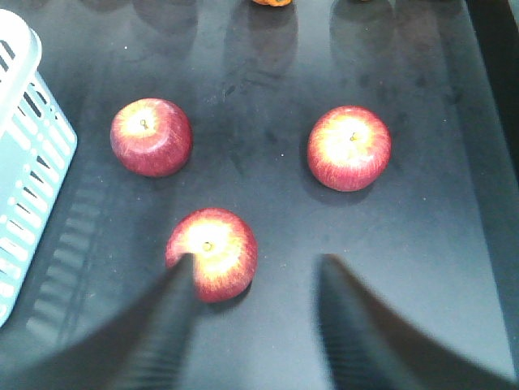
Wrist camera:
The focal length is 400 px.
Q: With the camera looking straight north, which compass direction, east or west, leads from the streaked apple seen at (349, 152) toward the dark apple seen at (150, 132)? Format: JSON
A: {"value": "west"}
Q: Putting the dark apple seen at (150, 132) and the streaked apple seen at (349, 152) in a lunchbox without changing their sideways order in the image, on which side does the streaked apple seen at (349, 152) end up: left or right? Format: JSON
A: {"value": "right"}
